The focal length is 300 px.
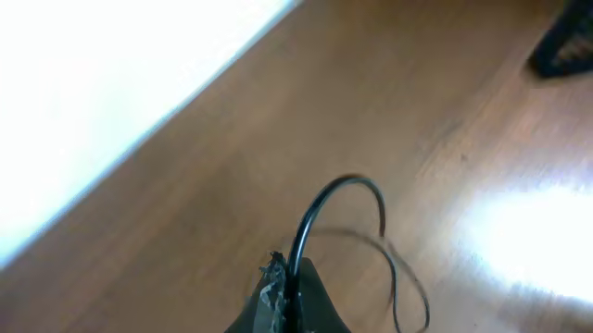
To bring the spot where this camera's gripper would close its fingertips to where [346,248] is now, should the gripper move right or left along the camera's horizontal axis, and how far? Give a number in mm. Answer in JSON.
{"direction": "right", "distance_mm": 71}

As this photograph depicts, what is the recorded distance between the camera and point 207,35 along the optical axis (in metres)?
0.533

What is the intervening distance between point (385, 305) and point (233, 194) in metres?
0.270

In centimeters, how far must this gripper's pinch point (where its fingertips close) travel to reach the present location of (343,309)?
35.5

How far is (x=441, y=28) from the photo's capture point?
22.47 inches

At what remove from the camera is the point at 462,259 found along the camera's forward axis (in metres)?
0.423

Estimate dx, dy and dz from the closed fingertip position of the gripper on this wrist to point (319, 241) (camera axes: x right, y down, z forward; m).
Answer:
(0.033, 0.075, 0.344)

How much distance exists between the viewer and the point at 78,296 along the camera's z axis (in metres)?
0.425

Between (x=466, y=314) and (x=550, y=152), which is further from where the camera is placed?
(x=550, y=152)

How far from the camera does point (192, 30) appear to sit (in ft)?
1.645

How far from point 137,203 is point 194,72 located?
0.256 metres

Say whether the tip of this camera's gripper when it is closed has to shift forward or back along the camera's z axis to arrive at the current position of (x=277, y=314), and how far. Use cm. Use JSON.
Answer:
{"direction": "back", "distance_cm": 3.3}

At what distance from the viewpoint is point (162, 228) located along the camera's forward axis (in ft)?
1.493

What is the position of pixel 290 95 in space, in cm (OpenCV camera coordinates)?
(-1.2, -12.6, 53.0)

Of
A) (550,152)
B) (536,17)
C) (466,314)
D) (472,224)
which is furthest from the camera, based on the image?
(536,17)

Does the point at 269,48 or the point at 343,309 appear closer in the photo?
the point at 343,309

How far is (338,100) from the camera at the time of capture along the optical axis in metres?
0.523

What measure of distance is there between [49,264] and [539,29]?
928 mm

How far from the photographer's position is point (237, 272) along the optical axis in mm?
428

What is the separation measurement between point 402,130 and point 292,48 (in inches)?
10.07

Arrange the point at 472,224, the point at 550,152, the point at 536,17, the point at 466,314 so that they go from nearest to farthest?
the point at 466,314, the point at 472,224, the point at 550,152, the point at 536,17

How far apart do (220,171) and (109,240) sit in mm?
194

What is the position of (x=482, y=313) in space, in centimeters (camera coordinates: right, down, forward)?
(24.7, 19.6, 39.8)

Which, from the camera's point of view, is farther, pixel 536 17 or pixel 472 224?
pixel 536 17

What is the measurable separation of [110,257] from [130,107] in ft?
0.784

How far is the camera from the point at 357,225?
1.461 feet

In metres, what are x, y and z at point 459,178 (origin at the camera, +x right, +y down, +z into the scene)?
(0.251, 0.017, 0.465)
